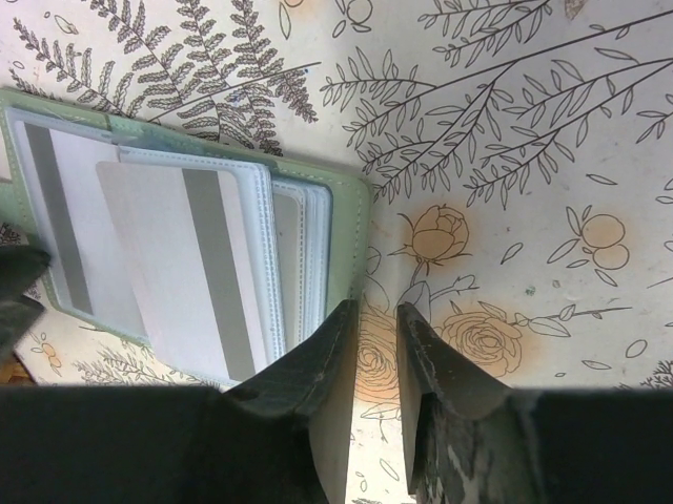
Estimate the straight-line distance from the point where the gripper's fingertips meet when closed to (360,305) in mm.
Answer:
8

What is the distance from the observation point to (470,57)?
0.110 meters

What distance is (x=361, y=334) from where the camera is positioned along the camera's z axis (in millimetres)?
162

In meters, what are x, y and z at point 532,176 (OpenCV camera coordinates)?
(0.052, -0.020, 0.115)

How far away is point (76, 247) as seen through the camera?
0.199 m

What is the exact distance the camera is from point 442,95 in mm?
117

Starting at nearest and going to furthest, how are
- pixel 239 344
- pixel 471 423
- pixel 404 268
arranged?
pixel 471 423, pixel 404 268, pixel 239 344

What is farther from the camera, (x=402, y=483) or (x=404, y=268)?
(x=402, y=483)

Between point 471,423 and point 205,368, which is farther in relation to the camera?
point 205,368

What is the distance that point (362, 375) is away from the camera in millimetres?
171

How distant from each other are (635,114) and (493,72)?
0.035m

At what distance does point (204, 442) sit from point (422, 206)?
107mm

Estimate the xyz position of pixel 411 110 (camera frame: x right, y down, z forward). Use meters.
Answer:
(0.021, -0.038, 0.122)

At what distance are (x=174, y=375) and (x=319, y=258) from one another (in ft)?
0.394

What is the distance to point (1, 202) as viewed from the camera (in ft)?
0.709

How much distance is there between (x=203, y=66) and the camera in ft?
0.475

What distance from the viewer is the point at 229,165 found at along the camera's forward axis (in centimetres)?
13.7

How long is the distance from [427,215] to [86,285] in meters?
0.157

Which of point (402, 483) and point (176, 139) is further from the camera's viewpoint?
point (402, 483)

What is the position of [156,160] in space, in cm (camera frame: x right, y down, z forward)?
(-5.7, -2.9, 15.0)

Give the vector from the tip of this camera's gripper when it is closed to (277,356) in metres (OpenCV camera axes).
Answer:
(-0.034, 0.018, 0.019)

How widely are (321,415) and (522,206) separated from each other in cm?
8.1

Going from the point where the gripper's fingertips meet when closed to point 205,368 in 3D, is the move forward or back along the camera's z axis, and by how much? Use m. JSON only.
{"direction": "forward", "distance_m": 0.038}

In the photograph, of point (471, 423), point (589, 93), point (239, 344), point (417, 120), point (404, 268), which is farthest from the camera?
point (239, 344)

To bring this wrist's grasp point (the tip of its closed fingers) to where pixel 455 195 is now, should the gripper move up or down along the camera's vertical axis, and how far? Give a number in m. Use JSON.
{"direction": "up", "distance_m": 0.036}

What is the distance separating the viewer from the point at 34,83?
180 millimetres

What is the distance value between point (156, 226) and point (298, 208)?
0.183 feet
